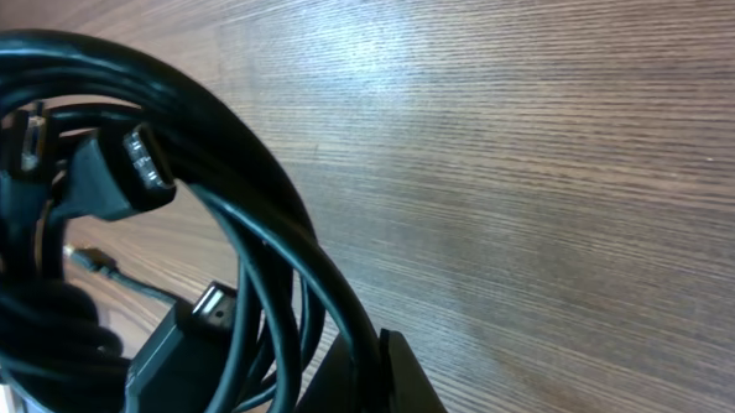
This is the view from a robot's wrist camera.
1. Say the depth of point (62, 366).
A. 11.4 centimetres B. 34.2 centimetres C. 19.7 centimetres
A
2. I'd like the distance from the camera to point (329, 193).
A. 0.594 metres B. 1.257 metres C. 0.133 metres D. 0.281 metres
D
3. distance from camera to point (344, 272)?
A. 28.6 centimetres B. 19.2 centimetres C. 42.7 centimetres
A
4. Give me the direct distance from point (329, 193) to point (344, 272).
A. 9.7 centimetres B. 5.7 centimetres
B
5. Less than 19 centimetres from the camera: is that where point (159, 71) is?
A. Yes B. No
A
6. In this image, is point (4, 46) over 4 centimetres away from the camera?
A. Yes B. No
A
